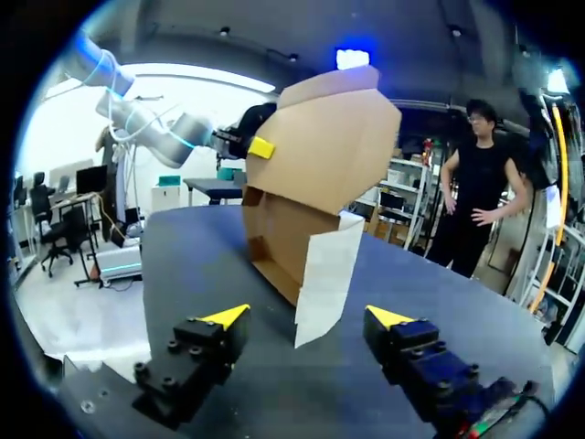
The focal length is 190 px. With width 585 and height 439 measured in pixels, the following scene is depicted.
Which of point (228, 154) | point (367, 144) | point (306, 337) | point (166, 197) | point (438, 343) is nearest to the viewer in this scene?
point (438, 343)

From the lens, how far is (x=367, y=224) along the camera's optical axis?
296.2cm

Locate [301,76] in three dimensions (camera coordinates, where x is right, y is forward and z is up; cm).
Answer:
(-10.0, 290.9, 322.9)

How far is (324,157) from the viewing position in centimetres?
18.0

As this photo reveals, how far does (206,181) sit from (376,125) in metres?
1.89

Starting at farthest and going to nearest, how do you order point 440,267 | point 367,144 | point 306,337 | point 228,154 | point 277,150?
point 440,267
point 228,154
point 277,150
point 306,337
point 367,144

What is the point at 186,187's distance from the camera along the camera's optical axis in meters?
2.46

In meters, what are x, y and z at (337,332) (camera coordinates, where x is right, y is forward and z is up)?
(0.040, 0.219, -0.123)

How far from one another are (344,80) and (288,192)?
156 mm

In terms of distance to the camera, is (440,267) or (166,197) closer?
(440,267)

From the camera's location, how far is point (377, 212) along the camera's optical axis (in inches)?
93.15

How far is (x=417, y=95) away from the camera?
2.08 metres

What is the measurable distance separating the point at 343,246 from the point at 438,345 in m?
0.12

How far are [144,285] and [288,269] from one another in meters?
0.25

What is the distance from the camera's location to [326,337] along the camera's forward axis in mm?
209

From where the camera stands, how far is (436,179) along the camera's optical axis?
229.0cm

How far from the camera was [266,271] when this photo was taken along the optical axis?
1.082ft

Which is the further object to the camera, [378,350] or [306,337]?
[306,337]

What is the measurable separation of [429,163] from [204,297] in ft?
9.22

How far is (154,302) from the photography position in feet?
0.62

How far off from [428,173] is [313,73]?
2820 millimetres

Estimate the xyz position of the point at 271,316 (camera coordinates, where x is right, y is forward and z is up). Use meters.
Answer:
(-0.045, 0.229, -0.106)

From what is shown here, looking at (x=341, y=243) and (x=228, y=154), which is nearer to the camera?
(x=341, y=243)
